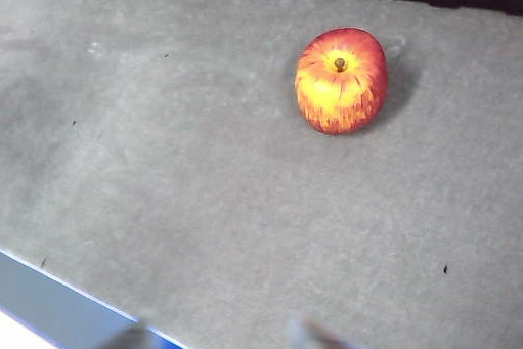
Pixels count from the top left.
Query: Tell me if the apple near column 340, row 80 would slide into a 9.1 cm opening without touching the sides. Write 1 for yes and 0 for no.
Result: 1
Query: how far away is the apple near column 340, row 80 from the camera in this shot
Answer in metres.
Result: 0.329 m
